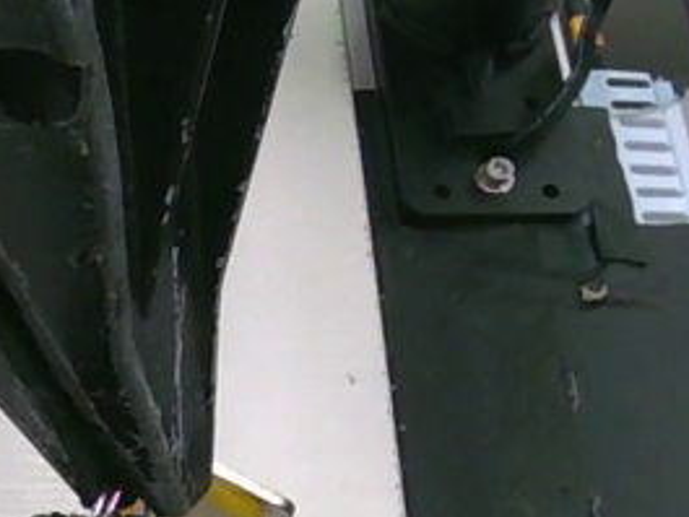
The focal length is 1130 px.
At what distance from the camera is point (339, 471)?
0.373 meters

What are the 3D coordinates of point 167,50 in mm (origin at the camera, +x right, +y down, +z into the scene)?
(-18, -21, 118)

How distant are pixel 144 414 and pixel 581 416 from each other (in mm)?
296

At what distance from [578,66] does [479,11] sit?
42mm

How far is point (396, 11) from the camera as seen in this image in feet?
1.527

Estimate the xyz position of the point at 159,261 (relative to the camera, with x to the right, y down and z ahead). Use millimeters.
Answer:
(-21, 0, 125)

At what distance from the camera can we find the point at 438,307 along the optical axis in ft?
1.360

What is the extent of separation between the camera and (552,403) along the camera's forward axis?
0.403 metres

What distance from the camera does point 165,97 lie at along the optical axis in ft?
0.390

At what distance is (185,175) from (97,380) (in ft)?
0.100

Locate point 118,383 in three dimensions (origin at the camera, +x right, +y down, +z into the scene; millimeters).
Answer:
(-24, 13, 119)

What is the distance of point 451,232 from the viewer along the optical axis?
43.3cm

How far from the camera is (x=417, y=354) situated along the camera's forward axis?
403 millimetres

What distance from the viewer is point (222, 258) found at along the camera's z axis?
0.145 metres

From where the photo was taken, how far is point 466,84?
0.460 meters

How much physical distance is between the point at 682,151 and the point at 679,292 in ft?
0.210
